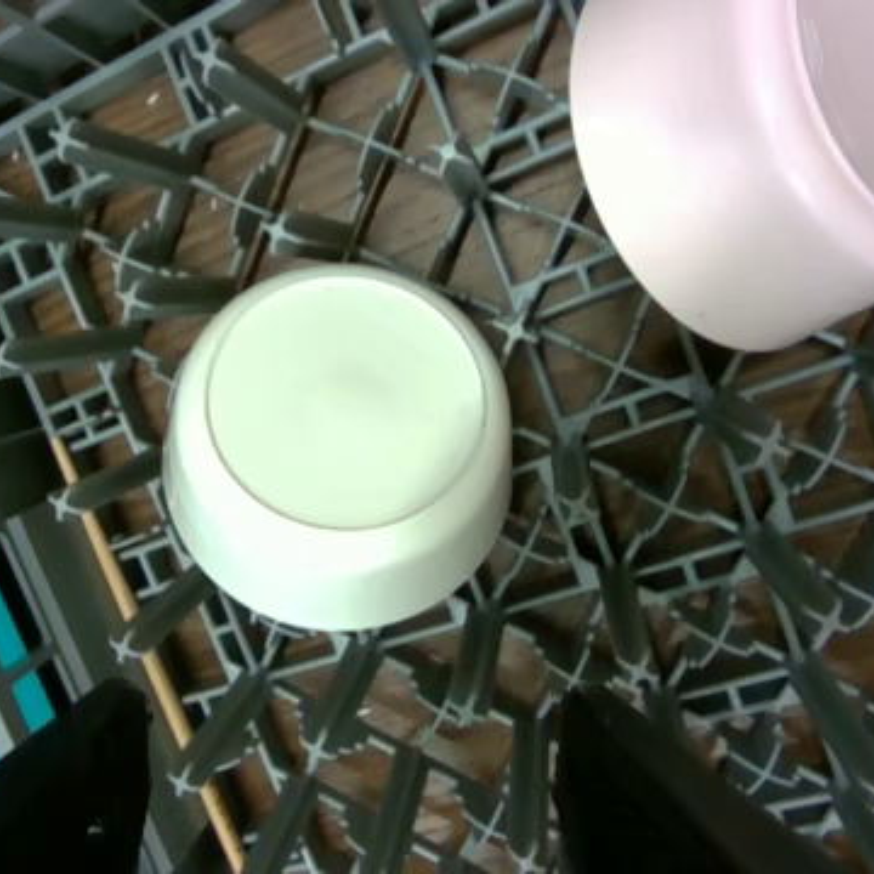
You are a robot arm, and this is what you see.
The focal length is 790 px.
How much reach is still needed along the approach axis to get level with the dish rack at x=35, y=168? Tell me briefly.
27 cm in the pointing direction.
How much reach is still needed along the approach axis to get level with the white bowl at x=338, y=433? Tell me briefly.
13 cm in the pointing direction.
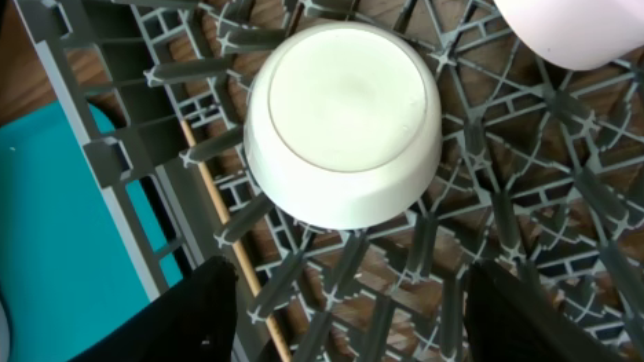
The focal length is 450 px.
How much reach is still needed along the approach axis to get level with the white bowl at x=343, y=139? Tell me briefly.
12 cm in the pointing direction.
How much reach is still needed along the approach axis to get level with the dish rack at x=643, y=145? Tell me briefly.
17 cm in the pointing direction.
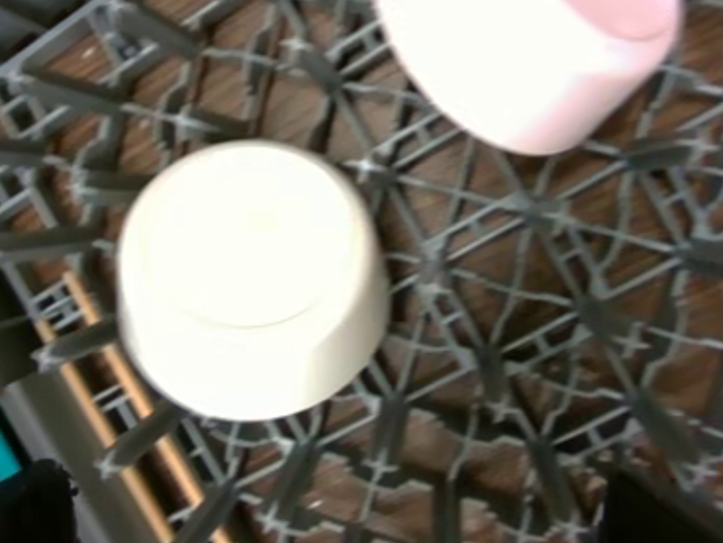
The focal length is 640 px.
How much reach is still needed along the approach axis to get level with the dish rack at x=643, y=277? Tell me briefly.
20 cm in the pointing direction.
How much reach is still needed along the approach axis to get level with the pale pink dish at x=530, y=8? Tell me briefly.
14 cm in the pointing direction.
